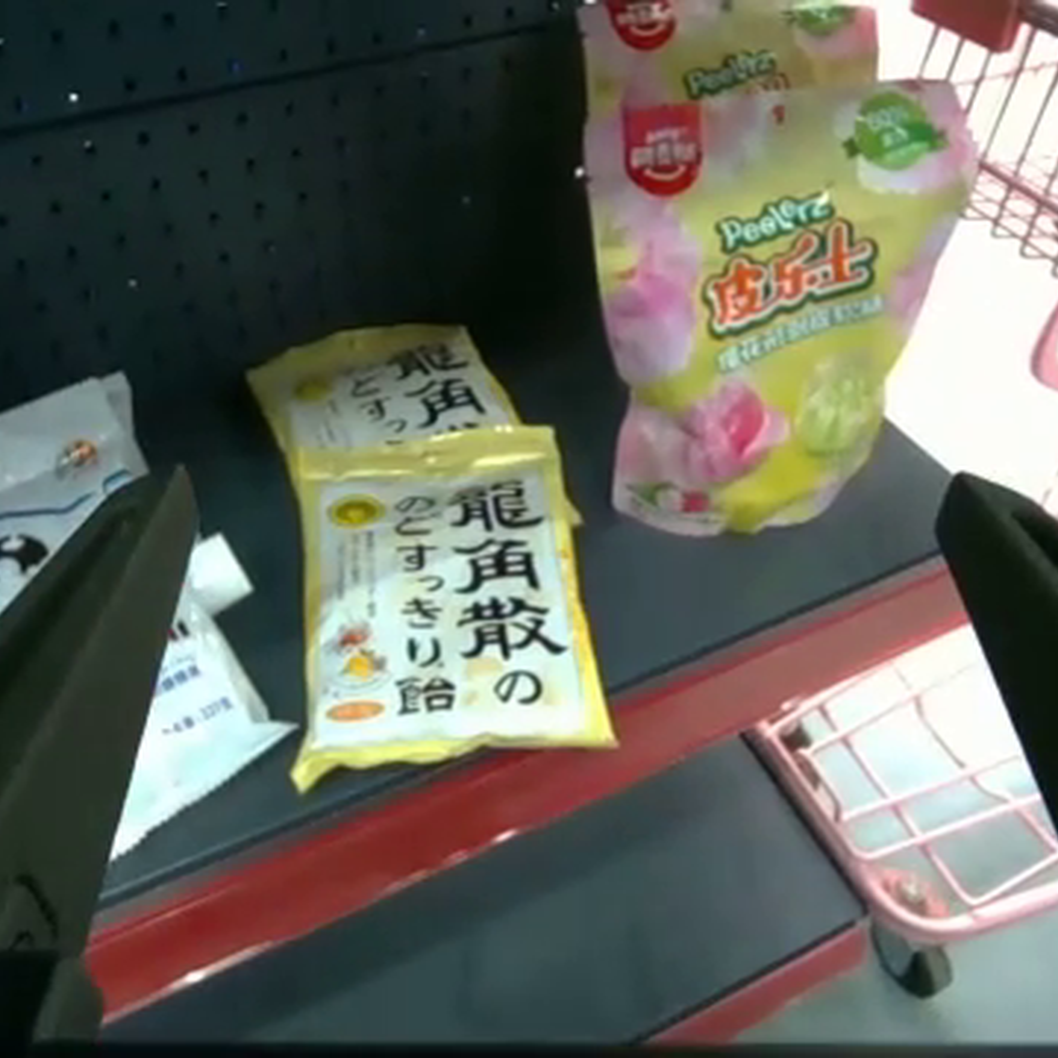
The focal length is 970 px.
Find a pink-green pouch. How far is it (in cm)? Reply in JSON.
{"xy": [768, 265], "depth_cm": 41.8}
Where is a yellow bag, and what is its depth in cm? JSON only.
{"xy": [442, 601], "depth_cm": 43.4}
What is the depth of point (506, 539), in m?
0.460
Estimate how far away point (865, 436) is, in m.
0.489
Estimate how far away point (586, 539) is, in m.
0.495
